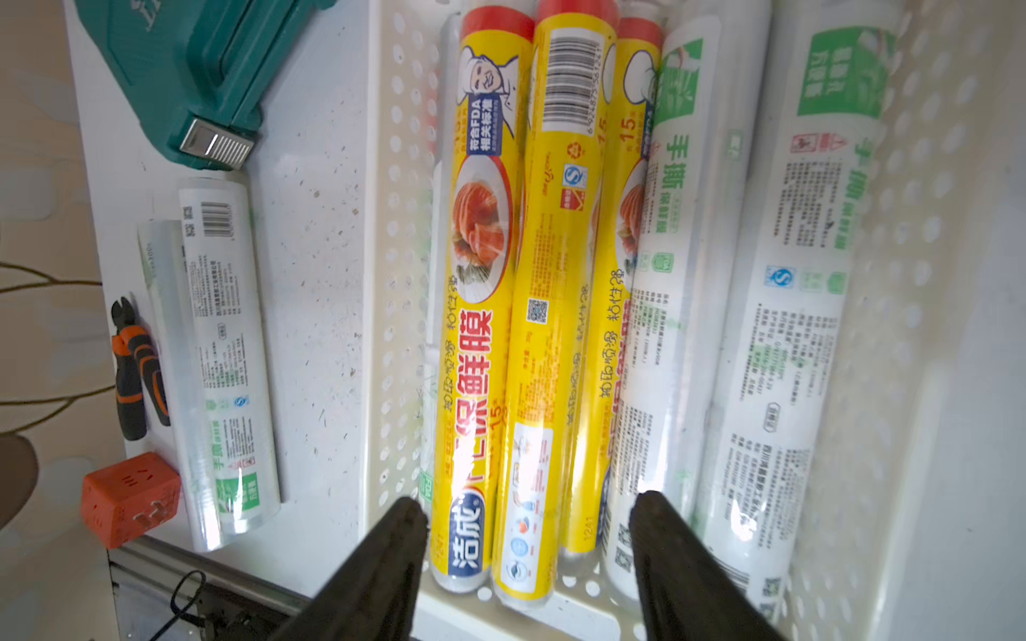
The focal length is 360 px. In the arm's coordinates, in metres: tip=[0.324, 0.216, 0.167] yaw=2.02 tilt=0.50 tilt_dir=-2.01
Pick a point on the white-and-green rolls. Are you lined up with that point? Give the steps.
White-and-green rolls: at (776, 277)
Spot straight below the gripper: (588, 391)
Error right in the picture ~ 0.086 m
Error up in the picture ~ 0.062 m
Picture right, in the arm's axes = (cos(yaw), sin(yaw)) = (cos(2.02), sin(2.02)) = (-0.434, 0.901)
Picture up, in the arm's axes = (-sin(yaw), cos(yaw)) = (-0.901, -0.434)
Move = error right * picture right + error up * picture up = 0.086 * (-0.434, 0.901) + 0.062 * (-0.901, -0.434) = (-0.093, 0.051) m
Goal = tip + move = (0.324, 0.216) + (-0.093, 0.051) = (0.231, 0.267) m
Distance to move = sqrt((-0.093)**2 + 0.051**2) = 0.106 m
Lined up (within 0.02 m)? 0.106 >= 0.02, so no
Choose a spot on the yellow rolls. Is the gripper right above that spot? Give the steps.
Yellow rolls: at (477, 277)
Spot straight below the gripper: (588, 391)
Error right in the picture ~ -0.054 m
Error up in the picture ~ 0.061 m
Picture right, in the arm's axes = (cos(yaw), sin(yaw)) = (cos(2.02), sin(2.02)) = (-0.434, 0.901)
Picture up, in the arm's axes = (-sin(yaw), cos(yaw)) = (-0.901, -0.434)
Move = error right * picture right + error up * picture up = -0.054 * (-0.434, 0.901) + 0.061 * (-0.901, -0.434) = (-0.032, -0.075) m
Goal = tip + move = (0.324, 0.216) + (-0.032, -0.075) = (0.292, 0.141) m
Distance to move = sqrt((-0.032)**2 + (-0.075)**2) = 0.082 m
Lined up (within 0.02 m)? 0.082 >= 0.02, so no
